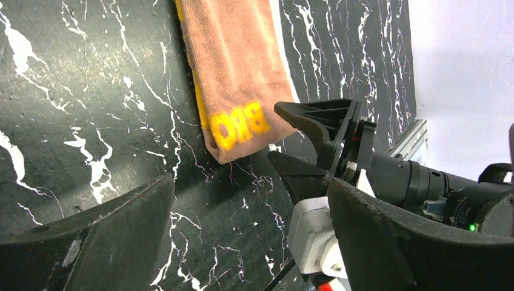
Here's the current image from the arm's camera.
Do we move right or left to line up with the brown cloth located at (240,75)? Reply in plain English.
=> That's left.
Depth reading at the brown cloth? Reply in plain English.
=> The brown cloth sits about 27.6 centimeters away.
